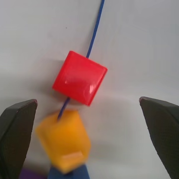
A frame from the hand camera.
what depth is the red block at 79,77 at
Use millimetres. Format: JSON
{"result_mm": 95}
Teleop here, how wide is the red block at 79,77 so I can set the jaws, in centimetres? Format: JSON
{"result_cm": 2.7}
